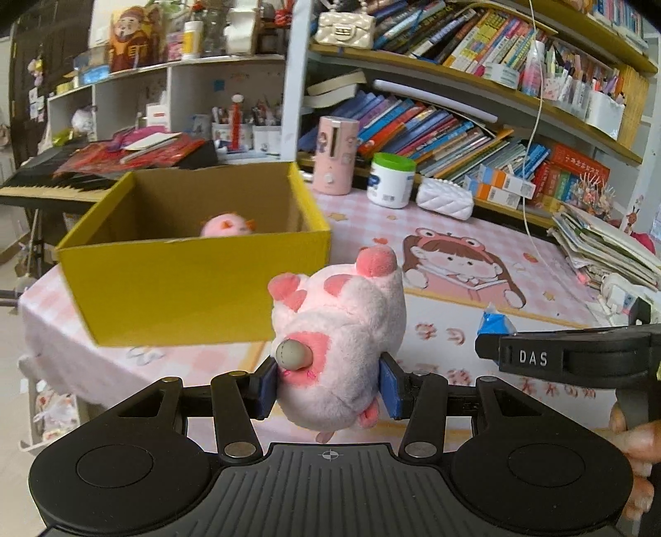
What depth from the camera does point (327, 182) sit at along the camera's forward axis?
2.015 feet

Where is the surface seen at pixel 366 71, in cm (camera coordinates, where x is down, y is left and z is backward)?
(-52.6, -8.4, -62.6)

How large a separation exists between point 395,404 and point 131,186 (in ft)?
1.356

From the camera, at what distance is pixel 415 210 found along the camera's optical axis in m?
0.625

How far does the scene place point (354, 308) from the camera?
141mm

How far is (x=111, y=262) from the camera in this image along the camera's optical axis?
19.8 cm

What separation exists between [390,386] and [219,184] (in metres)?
0.367

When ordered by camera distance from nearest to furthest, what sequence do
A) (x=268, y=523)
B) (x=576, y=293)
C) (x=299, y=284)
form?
(x=268, y=523), (x=299, y=284), (x=576, y=293)

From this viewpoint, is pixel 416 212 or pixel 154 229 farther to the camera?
pixel 416 212

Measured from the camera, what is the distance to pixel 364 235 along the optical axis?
49.8cm

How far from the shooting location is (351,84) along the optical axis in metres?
0.599

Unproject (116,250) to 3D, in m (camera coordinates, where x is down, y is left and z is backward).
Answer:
(-0.027, 0.165, -0.194)

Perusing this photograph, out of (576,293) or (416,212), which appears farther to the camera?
(416,212)

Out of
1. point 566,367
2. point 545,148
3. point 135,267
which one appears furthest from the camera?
point 545,148

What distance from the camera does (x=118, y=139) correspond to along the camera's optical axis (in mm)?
642

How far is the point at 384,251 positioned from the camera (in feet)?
0.512

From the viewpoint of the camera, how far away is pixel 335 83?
0.609 meters

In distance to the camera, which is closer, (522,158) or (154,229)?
(154,229)

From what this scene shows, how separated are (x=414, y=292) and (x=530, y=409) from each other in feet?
1.058

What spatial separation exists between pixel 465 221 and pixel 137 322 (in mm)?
634

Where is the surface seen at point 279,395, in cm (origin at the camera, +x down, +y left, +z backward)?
(4.7, 2.3, -12.6)

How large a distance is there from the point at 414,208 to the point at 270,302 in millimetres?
473

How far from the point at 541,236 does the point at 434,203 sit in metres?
0.337
